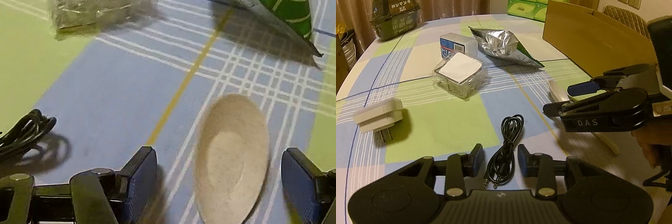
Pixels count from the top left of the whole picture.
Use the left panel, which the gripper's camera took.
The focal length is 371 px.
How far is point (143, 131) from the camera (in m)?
0.182
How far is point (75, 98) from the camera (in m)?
0.192
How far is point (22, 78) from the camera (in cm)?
19.7
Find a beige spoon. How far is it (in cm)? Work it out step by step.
Pixel: (232, 165)
Edge pixels: (192, 175), (267, 175)
Span in pixels = 267 - 192 = 75 px
Real span ≈ 3.1 cm
Distance from the camera = focal length * real span / span in pixels = 371 * 3.1 / 75 = 15.3 cm
